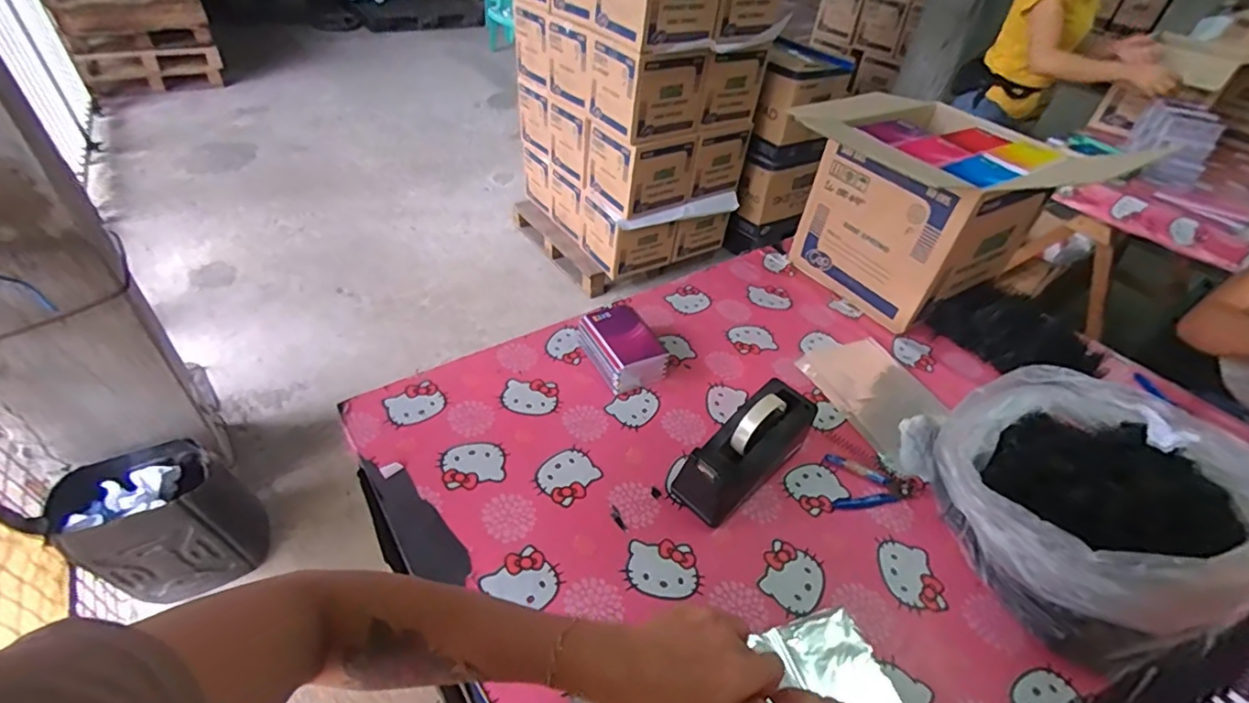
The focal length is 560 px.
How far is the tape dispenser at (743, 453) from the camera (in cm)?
72.2
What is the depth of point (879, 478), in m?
0.751
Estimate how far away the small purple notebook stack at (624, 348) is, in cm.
87.9
